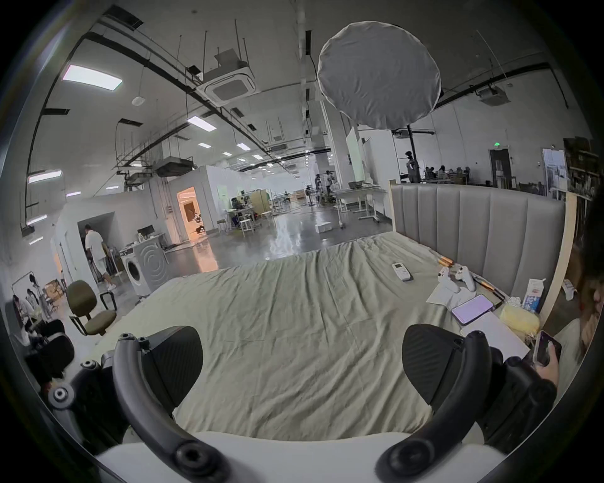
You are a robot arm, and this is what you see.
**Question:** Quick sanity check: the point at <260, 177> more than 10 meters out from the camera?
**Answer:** no

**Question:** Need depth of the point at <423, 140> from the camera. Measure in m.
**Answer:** approx. 5.80 meters

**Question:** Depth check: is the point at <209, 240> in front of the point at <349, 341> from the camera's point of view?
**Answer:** no

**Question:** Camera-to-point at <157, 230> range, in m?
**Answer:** approx. 5.81 meters

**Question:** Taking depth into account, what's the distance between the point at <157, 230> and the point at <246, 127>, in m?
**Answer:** approx. 5.82 meters

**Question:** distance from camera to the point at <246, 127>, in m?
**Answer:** approx. 6.55 meters

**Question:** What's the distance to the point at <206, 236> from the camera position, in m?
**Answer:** approx. 6.40 meters

